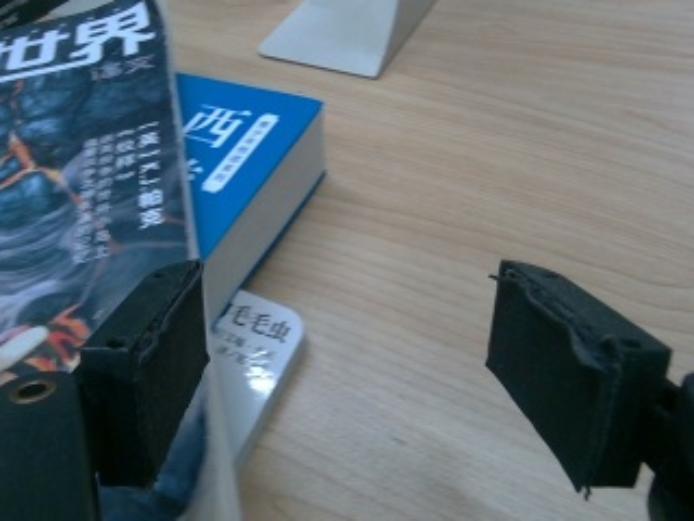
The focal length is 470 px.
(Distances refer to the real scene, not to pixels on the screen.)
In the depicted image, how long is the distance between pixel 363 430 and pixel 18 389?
117mm

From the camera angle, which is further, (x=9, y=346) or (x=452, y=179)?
(x=452, y=179)

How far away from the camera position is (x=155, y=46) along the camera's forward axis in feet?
0.680

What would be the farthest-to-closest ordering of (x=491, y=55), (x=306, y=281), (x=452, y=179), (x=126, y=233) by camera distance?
1. (x=491, y=55)
2. (x=452, y=179)
3. (x=306, y=281)
4. (x=126, y=233)

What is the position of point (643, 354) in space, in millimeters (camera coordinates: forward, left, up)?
(66, -39, -13)

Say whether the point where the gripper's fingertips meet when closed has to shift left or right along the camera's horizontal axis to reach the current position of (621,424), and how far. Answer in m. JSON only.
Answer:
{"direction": "right", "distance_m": 0.038}

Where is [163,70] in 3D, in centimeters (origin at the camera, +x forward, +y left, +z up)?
(19.6, 7.9, 8.2)

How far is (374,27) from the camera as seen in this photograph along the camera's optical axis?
295 mm

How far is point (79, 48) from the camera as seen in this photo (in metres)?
0.211

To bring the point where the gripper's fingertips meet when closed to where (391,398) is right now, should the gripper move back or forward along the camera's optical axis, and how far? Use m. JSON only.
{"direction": "forward", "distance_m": 0.051}

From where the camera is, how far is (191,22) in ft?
1.054

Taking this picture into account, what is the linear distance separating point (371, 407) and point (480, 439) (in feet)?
0.117

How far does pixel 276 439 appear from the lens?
157mm

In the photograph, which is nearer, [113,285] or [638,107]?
[113,285]

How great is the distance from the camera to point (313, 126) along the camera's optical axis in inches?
7.41

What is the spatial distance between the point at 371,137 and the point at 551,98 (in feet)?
0.308

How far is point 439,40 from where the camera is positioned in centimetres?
28.4

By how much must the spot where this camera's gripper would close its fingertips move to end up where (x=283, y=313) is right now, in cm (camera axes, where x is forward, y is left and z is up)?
(5.9, 2.3, -1.3)

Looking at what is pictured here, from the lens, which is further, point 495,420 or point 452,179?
point 452,179

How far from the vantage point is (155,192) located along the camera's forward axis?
152 mm

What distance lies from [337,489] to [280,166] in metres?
0.112

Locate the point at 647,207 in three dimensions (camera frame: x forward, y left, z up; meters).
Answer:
(0.204, -0.123, 0.022)

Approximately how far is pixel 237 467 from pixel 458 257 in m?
0.115

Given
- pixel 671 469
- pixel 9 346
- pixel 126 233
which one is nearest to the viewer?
pixel 671 469

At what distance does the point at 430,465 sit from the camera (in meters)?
0.150

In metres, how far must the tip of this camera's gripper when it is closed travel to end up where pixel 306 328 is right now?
0.072

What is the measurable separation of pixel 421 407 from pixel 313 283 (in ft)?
0.208
